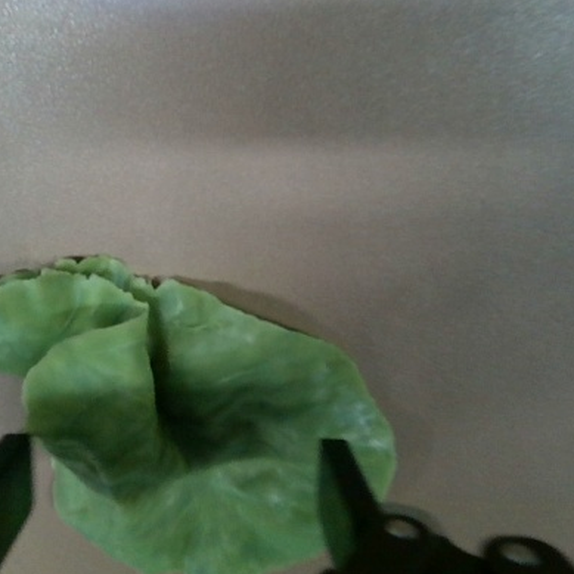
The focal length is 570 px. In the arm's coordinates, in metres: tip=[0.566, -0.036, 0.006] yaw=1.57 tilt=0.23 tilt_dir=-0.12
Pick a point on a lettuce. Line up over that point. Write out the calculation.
Lettuce: pixel (182, 409)
Spot straight below the gripper: (175, 473)
Gap right in the picture: about 0.003 m
Gap up in the picture: about 0.025 m
Picture right, in the arm's axes = (cos(yaw), sin(yaw)) = (cos(1.57), sin(1.57)) = (0.001, 1.000)
Picture up, in the arm's axes = (-sin(yaw), cos(yaw)) = (-1.000, 0.001)
Move = gap right * picture right + gap up * picture up = 0.003 * (0.001, 1.000) + 0.025 * (-1.000, 0.001) = (-0.025, 0.003) m
New position = tip + move = (0.566, -0.036) + (-0.025, 0.003) = (0.541, -0.033) m
Distance to move = sqrt((-0.025)^2 + 0.003^2) = 0.025 m
Lined up before moving (within 0.02 m)? 0.025 >= 0.02, so no
